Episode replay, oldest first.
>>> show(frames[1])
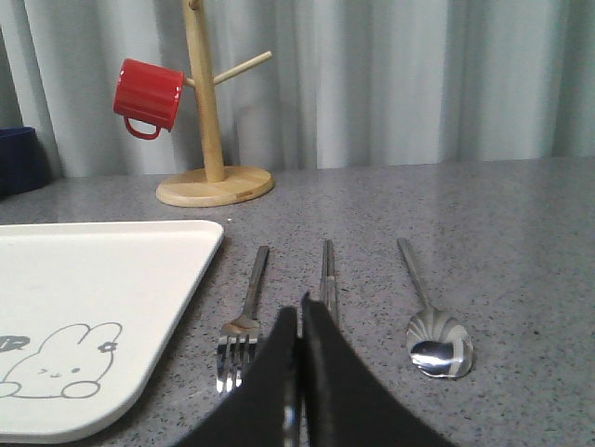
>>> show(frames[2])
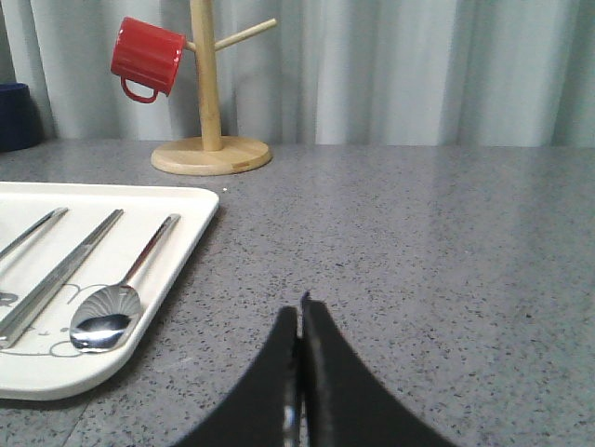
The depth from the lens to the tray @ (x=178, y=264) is 311 mm.
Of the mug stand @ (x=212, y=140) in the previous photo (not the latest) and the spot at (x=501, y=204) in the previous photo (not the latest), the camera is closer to the spot at (x=501, y=204) in the previous photo (not the latest).
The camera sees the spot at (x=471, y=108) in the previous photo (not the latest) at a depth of 652 mm.
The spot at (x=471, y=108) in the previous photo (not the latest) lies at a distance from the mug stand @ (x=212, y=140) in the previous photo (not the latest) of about 367 mm.
